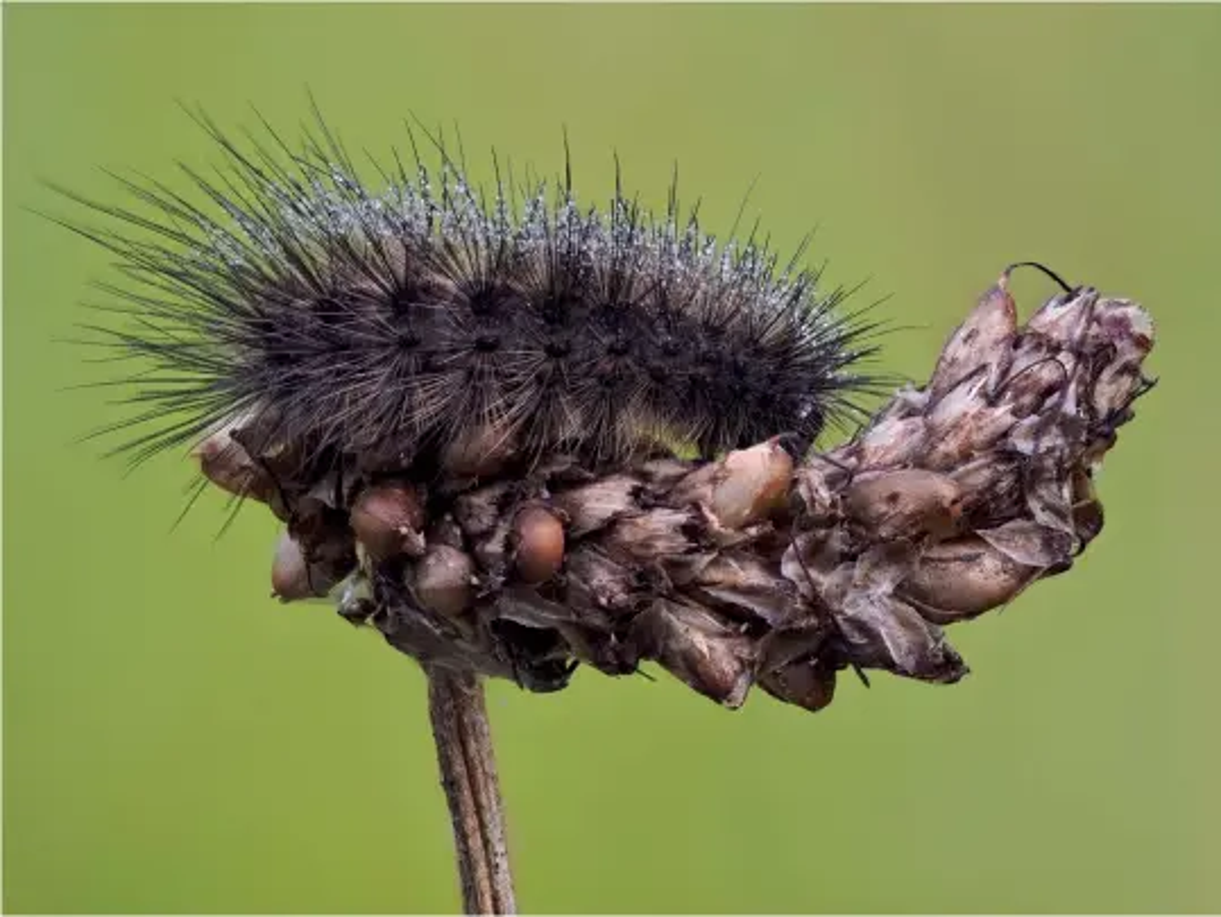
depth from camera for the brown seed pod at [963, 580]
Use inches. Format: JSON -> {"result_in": 2.6}
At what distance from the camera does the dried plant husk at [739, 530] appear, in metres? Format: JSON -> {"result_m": 0.066}
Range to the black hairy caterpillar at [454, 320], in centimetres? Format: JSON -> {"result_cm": 7.6}
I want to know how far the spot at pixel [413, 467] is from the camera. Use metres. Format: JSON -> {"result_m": 0.072}
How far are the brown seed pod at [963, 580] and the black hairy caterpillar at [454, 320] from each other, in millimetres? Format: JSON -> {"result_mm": 20}
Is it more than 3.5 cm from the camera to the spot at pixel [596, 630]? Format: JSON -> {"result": true}
